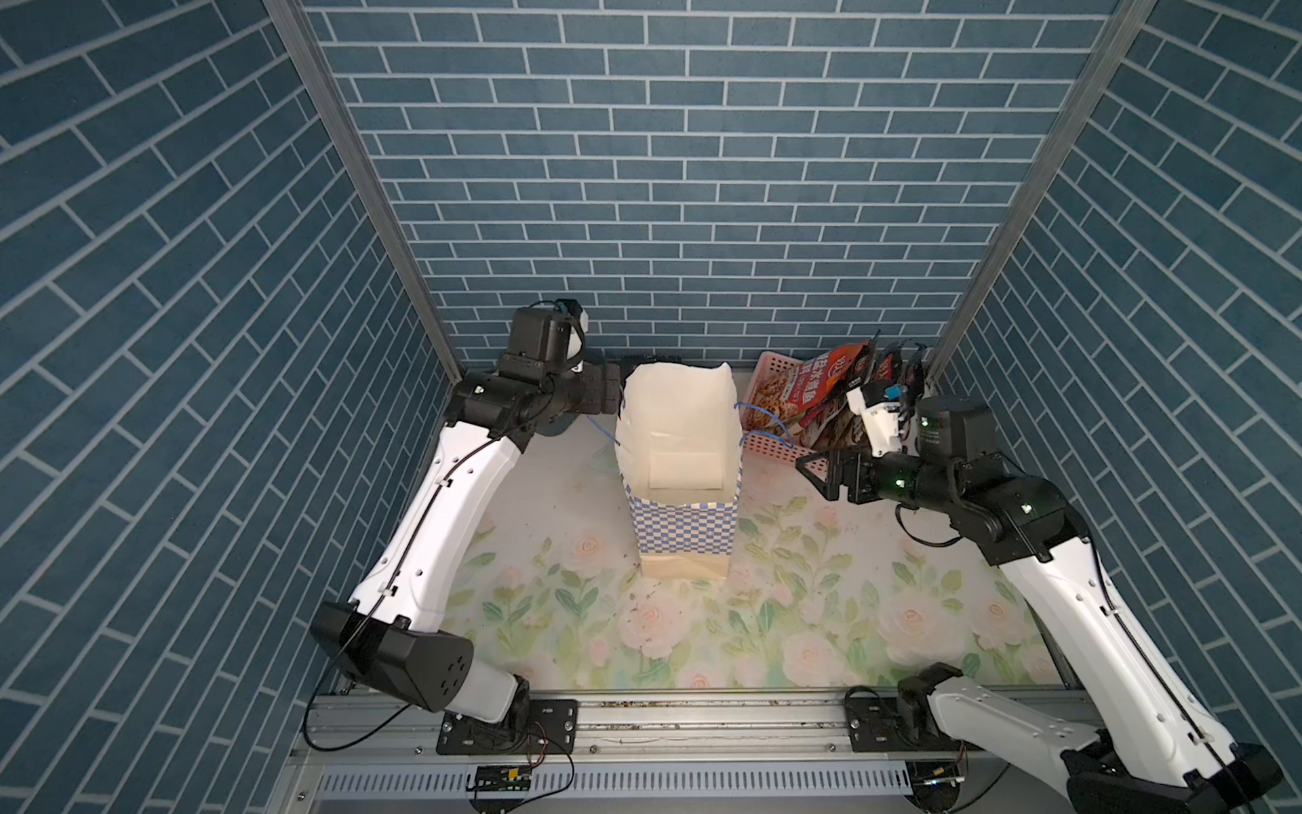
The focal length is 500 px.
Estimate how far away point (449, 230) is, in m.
0.99
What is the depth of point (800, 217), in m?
0.97
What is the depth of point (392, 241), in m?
0.97
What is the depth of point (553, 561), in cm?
92.6
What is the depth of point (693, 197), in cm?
93.8
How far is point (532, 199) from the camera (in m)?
0.94
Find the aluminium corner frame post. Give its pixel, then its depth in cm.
(376, 199), 90.7 cm
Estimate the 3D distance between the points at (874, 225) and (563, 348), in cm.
73.4
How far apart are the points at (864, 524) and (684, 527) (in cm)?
42.0
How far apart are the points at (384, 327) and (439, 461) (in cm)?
65.8
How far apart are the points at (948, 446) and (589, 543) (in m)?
0.66
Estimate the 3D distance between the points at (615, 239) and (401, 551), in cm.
75.7
